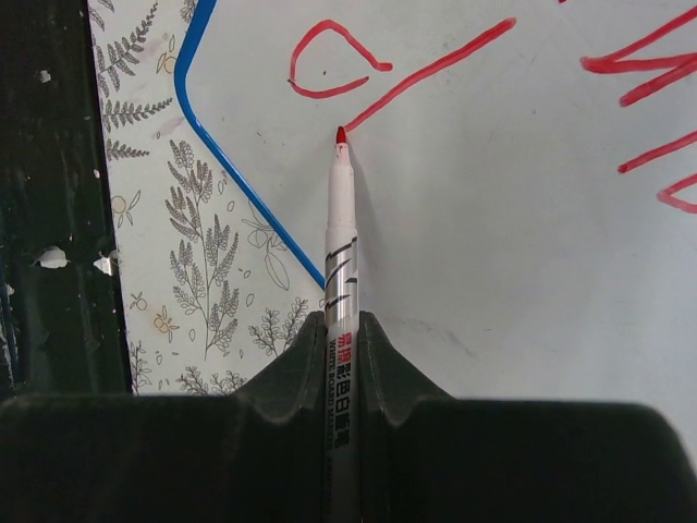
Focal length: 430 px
farther of the surface at 583,342 and the surface at 131,382	the surface at 131,382
farther of the surface at 104,181 and the red marker at 340,230	the surface at 104,181
farther of the surface at 227,24 and the surface at 210,428	the surface at 227,24
